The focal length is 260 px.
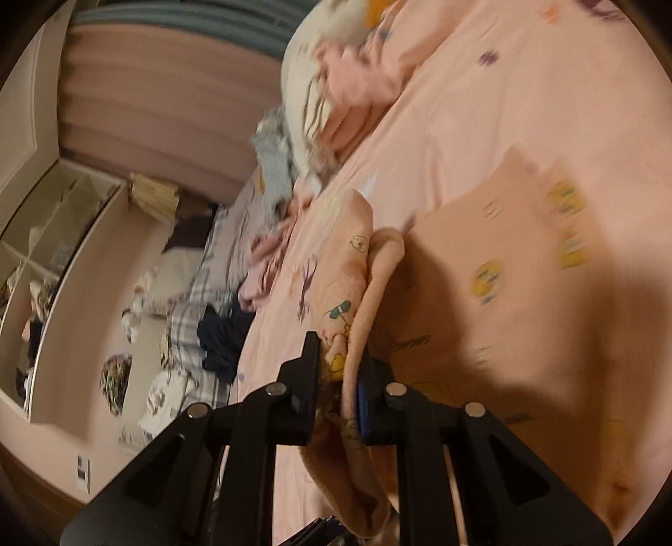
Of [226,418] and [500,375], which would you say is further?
[500,375]

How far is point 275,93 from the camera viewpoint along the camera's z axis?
1.04 metres

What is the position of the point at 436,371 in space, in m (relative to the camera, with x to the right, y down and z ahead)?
(0.057, 0.056, 0.132)

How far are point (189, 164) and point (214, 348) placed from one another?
1266 mm

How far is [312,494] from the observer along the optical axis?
0.20m

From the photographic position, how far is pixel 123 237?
1314mm

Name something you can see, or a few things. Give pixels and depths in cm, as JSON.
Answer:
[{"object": "dark garment", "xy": [222, 336], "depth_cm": 65.1}]

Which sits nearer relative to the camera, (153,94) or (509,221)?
(509,221)

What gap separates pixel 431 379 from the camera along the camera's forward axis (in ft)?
0.43

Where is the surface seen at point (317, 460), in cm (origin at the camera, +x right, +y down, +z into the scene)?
(-0.8, 7.4, 8.3)

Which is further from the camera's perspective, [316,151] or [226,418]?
[316,151]

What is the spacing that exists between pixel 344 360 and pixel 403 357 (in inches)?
2.76

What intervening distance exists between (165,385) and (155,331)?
429mm

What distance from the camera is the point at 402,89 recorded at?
0.31 meters

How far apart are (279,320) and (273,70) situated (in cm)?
118.0

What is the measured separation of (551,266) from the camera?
0.10m

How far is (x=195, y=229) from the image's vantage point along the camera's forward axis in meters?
1.37

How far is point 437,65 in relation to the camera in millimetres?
245
